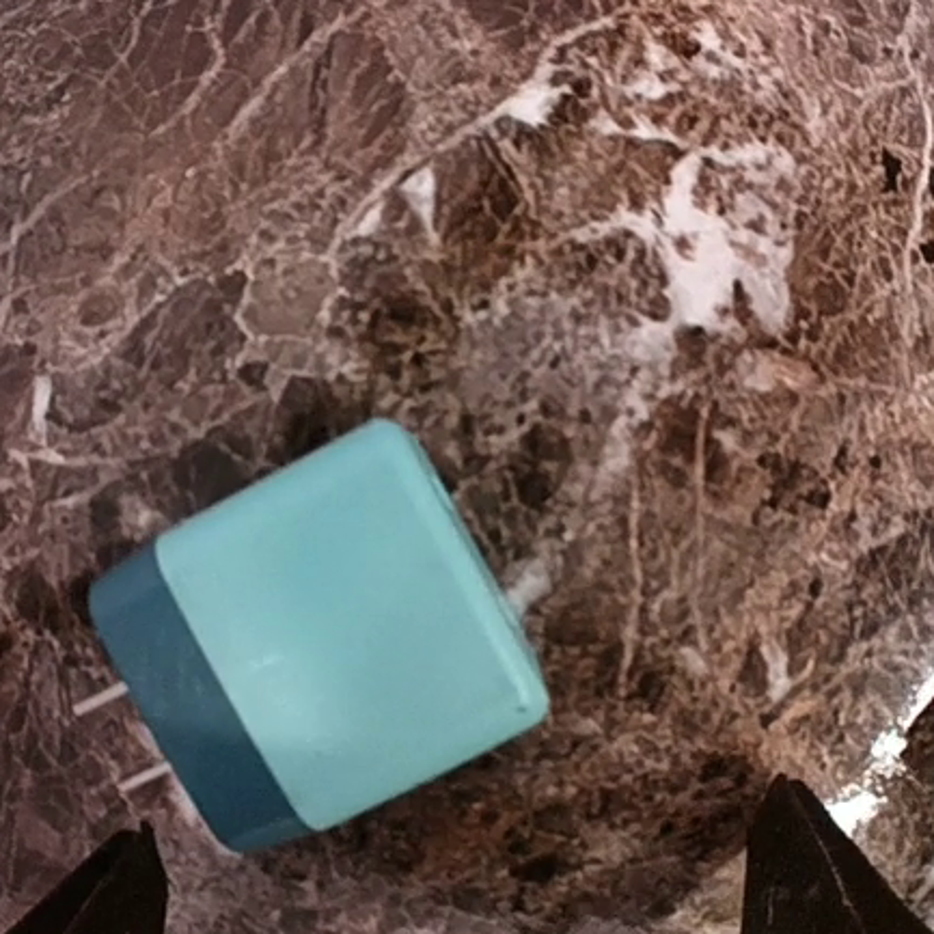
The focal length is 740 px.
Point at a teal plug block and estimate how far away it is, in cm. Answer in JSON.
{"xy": [318, 646], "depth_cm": 8.2}
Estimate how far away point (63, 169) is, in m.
0.115
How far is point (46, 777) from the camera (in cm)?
11.7
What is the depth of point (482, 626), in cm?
7.9
